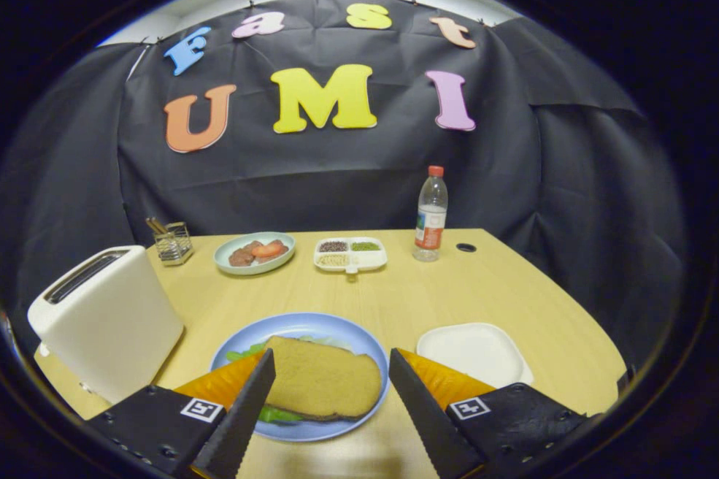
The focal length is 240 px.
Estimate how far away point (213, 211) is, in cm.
79.5
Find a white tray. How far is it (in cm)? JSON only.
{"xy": [471, 350], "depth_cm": 25.8}
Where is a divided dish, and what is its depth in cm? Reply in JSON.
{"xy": [350, 255], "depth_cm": 54.5}
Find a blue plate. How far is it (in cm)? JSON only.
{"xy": [303, 328], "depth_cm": 31.9}
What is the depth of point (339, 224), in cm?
85.9
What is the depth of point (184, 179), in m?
0.72
